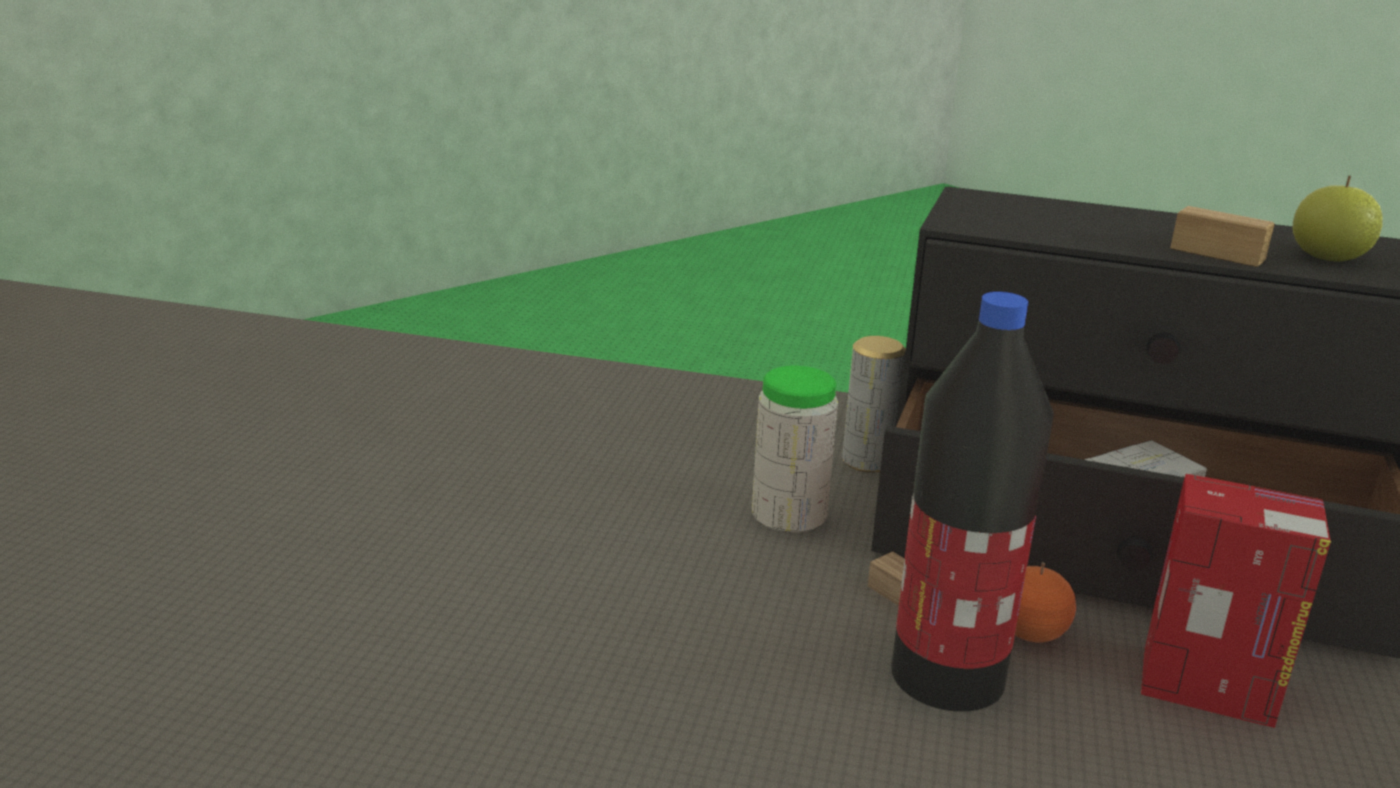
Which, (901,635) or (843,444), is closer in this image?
(901,635)

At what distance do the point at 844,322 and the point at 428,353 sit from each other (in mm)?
1988

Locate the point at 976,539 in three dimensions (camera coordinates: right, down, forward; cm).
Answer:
(19.2, 10.1, 82.8)

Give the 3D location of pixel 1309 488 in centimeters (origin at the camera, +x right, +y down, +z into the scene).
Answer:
(56.4, 8.7, 110.2)

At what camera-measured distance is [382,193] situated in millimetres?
3209

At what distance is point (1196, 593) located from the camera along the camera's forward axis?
2.846ft

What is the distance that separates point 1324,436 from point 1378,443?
78 mm

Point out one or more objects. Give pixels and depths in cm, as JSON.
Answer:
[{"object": "box", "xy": [1234, 598], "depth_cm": 85.8}, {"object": "jar", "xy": [794, 448], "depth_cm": 107.0}]

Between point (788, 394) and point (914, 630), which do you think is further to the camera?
point (788, 394)

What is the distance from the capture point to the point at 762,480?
110.1 centimetres

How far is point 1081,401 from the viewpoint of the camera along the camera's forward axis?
1285 mm

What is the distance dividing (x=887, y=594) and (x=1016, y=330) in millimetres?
315

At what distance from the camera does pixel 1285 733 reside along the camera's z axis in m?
0.881

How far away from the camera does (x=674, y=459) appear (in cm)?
124.1

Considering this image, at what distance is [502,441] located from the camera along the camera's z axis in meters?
1.263

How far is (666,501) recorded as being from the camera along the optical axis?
116.0 centimetres

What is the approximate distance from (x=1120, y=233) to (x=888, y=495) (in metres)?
0.334

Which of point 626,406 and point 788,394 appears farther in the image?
point 626,406
